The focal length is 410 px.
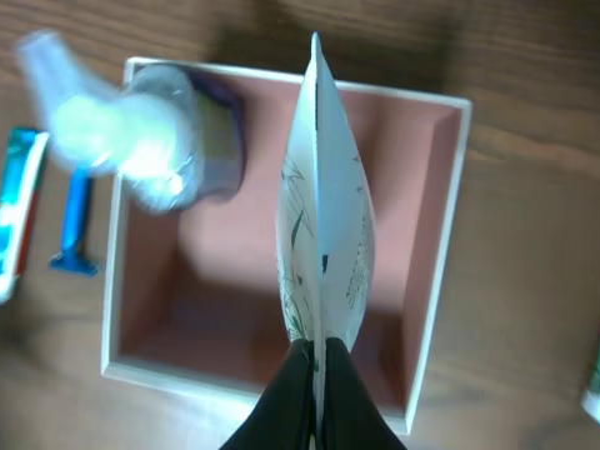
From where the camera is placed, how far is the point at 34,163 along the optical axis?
33.3cm

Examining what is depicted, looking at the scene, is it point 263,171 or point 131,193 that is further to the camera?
point 263,171

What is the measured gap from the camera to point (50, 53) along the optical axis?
15.6cm

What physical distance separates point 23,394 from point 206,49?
1.130ft

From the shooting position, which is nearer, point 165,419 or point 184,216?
point 184,216

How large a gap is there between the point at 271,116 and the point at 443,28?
0.142 metres

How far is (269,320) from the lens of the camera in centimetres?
33.2

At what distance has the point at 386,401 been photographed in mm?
274

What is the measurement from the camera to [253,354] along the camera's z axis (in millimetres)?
319

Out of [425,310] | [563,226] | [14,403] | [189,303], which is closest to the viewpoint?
[425,310]

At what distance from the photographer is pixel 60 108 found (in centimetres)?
15.6

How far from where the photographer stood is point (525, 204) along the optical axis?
297mm

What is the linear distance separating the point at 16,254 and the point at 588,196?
452 millimetres

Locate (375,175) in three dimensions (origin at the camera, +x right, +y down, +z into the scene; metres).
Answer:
(0.058, -0.038, 0.309)

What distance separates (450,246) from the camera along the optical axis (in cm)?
30.9

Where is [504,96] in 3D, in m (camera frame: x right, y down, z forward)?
(0.150, -0.094, 0.291)

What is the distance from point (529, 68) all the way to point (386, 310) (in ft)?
0.686
